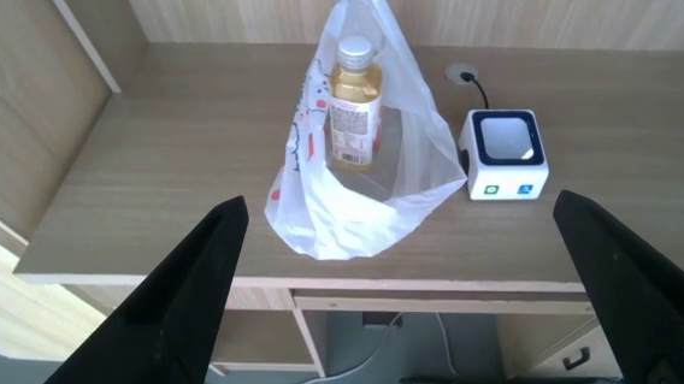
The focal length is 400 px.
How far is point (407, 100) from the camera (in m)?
0.58
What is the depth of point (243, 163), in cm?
57.9
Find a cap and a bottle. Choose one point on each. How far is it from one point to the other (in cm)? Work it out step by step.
Cap: at (355, 47), depth ≈ 43.6 cm
Bottle: at (355, 77), depth ≈ 45.3 cm
Offset across the image ≈ 2.6 cm
Depth offset = 45.3 − 43.6 = 1.7 cm
Straight-line distance = √(offset across the image² + depth offset²) = √(2.6² + 1.7²) = 3.1 cm
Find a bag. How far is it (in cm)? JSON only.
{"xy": [340, 222], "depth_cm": 42.5}
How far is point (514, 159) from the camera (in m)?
0.51
